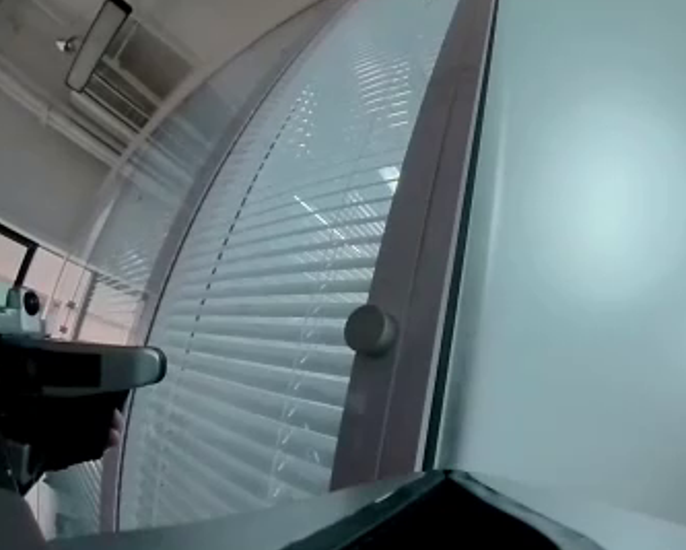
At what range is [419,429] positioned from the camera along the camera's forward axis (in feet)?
0.510

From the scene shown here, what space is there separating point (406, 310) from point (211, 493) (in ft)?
0.867

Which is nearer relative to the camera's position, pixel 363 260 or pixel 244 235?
pixel 363 260

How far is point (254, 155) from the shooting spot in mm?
505

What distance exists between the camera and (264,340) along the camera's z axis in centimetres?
29.4

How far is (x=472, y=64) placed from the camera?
0.909ft

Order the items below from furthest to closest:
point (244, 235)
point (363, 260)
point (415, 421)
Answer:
point (244, 235)
point (363, 260)
point (415, 421)

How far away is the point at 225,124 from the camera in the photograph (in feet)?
2.204

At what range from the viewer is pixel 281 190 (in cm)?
39.7

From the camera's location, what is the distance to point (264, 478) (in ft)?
0.759

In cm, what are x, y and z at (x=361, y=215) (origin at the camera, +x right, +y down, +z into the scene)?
(1.5, -5.4, 28.4)

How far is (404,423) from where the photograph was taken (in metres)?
0.162

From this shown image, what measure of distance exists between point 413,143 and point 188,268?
1.187ft

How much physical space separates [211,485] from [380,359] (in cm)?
22.9

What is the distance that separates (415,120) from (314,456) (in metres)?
0.317

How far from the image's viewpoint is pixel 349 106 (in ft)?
1.327

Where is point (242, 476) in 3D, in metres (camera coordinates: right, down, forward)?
(-0.098, 0.169, 0.248)

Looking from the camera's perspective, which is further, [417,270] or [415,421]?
[417,270]

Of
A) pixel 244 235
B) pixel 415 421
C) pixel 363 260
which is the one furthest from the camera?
pixel 244 235

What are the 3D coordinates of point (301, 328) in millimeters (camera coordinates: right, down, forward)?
(-35, 44, 269)

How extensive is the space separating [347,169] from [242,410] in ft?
0.837

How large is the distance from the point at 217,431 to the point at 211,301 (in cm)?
15.4
